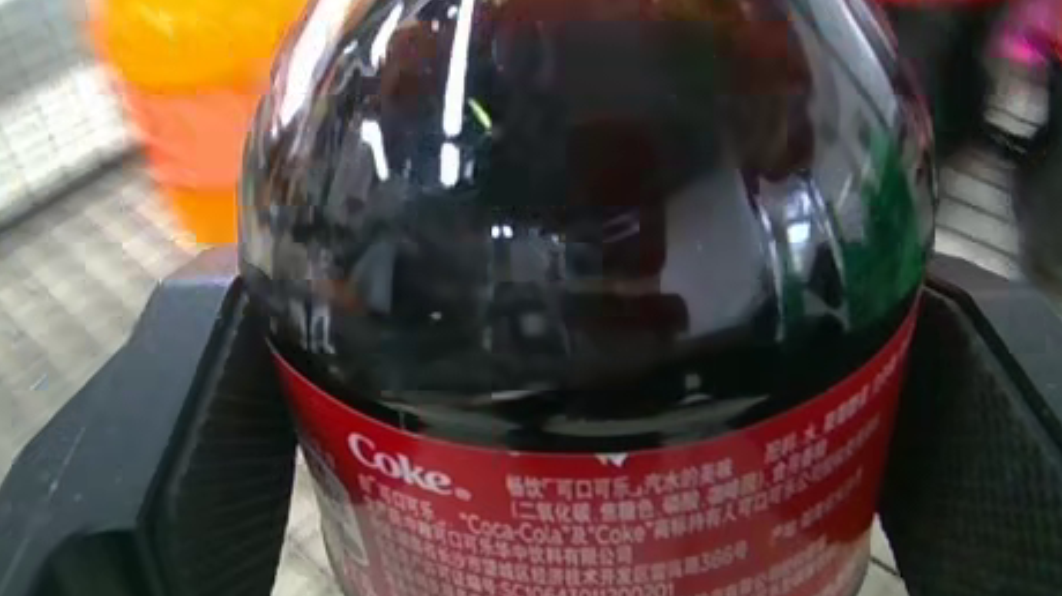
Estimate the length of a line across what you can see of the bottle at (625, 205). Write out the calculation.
Physical size ≈ 5.2 cm
Edges: (243, 205), (933, 205)
Apparent size = 933 - 243 = 690 px
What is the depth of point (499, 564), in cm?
6.4
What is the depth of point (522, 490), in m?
0.060
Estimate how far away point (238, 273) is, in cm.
7.6
